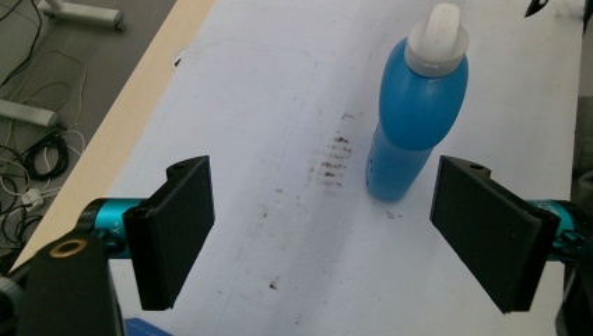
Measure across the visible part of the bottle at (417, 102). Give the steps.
Actual size ≈ 4.9 cm
Opposite edges: (380, 95), (459, 110)
Size in the image = √((459 − 380)² + (110 − 95)²) = 80 px
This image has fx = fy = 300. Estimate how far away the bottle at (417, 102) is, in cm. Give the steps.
Distance from the camera = focal length × actual size ÷ size in the image = 300 × 4.9 ÷ 80 = 18.4 cm
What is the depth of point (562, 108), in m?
0.341
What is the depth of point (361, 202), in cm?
33.5
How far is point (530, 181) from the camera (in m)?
0.318
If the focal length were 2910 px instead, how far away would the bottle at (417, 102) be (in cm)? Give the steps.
Distance from the camera = focal length × actual size ÷ size in the image = 2910 × 4.9 ÷ 80 = 178.2 cm
